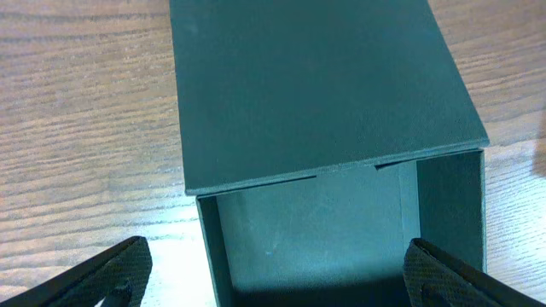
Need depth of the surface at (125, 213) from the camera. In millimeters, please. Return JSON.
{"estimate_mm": 245}
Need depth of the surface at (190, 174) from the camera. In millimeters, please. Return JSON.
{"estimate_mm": 167}
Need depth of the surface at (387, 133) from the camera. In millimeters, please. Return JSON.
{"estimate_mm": 180}
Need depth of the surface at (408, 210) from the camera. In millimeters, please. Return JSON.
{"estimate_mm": 274}
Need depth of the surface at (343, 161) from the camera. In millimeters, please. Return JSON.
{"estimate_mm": 174}
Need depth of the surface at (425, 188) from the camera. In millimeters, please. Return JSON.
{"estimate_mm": 258}
